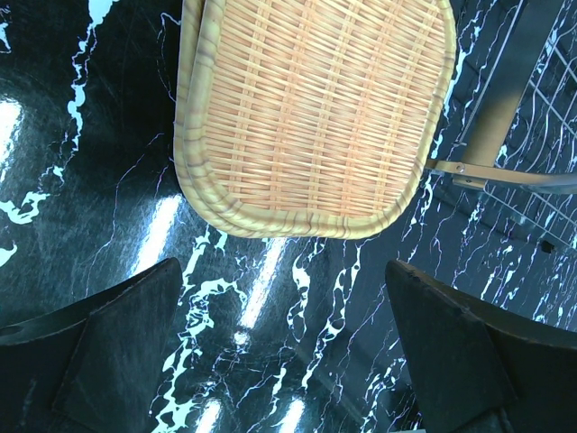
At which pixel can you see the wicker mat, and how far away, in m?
(315,108), 0.250 m

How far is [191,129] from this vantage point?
0.194 meters

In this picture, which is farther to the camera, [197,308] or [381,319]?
[381,319]

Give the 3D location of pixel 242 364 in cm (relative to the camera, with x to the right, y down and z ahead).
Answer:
(-4.2, 12.8, 30.9)

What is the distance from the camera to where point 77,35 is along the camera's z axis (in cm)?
18.9

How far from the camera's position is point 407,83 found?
27.4 centimetres

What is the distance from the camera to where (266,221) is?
0.236m

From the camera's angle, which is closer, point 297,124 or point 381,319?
point 297,124

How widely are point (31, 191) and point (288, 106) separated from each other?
0.163 metres

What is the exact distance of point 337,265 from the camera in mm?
333

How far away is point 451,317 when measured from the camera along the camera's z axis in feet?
0.296

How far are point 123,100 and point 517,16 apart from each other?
0.397 metres

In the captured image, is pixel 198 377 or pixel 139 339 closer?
pixel 139 339

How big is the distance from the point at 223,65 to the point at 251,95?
0.087 ft

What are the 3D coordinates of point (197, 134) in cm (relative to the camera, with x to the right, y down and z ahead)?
(-5.1, -4.7, 19.6)

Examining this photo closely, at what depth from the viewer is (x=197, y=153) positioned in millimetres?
199

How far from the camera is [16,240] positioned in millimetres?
201

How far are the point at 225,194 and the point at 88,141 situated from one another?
86 millimetres
